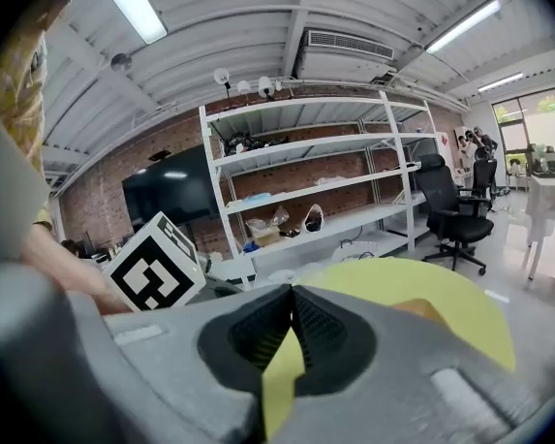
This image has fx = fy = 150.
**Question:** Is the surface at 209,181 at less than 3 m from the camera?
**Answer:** Yep.

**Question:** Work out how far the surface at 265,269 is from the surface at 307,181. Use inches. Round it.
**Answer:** 50 in.

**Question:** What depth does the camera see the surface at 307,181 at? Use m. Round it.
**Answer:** 1.87 m.

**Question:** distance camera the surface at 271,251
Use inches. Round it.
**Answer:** 51 in.

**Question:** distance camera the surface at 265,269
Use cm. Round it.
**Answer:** 182 cm.

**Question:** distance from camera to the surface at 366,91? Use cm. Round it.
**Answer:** 169 cm.

